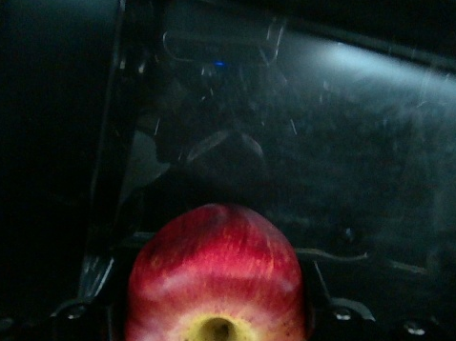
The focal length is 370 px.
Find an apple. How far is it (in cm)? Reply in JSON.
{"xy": [217, 306], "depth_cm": 12.4}
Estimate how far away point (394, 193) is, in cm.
21.4
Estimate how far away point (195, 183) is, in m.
0.210
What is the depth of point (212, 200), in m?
0.213
